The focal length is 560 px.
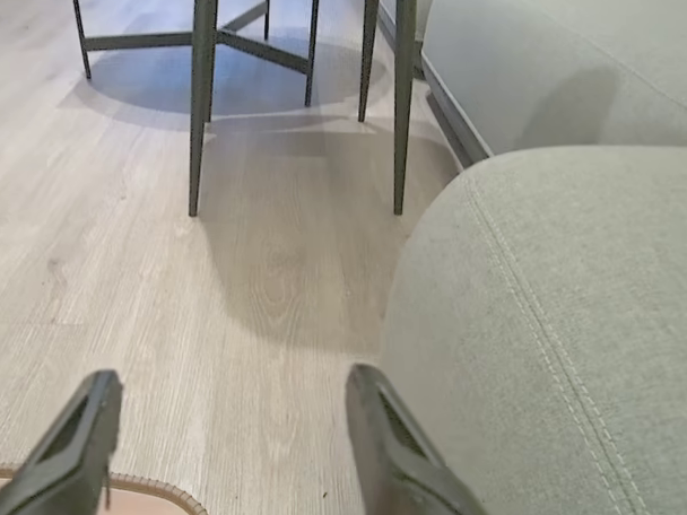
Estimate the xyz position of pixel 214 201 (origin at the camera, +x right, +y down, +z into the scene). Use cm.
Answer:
(-25.4, -11.2, 108.9)

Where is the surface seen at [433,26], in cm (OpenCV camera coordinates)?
(22.1, -59.3, 154.7)

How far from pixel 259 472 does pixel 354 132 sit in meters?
0.962

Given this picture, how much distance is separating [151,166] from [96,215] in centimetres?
21.9

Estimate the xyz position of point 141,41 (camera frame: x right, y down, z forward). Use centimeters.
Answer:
(-59.1, -64.3, 160.6)

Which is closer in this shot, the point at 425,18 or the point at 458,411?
the point at 458,411

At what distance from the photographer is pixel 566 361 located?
32.3cm

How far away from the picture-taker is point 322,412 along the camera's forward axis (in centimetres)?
68.2

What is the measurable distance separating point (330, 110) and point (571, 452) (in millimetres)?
1312

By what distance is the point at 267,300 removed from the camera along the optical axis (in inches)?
33.44

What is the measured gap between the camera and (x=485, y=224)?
43.4 centimetres

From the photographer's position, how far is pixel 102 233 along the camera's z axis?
0.964 metres

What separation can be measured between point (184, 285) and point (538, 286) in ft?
2.015

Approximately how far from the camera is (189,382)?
2.289 feet

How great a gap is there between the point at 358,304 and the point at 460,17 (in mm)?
785

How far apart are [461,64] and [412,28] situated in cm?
31.1

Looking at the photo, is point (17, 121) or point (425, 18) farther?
point (425, 18)

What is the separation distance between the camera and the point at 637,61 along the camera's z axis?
2.504 feet

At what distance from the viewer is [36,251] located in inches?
35.63

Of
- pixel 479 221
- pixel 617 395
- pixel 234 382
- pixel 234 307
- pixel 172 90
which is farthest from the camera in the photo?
pixel 172 90

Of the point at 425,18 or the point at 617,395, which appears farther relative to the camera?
the point at 425,18

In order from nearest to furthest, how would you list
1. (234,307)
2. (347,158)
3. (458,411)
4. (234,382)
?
(458,411) < (234,382) < (234,307) < (347,158)

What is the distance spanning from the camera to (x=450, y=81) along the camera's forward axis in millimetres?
1339
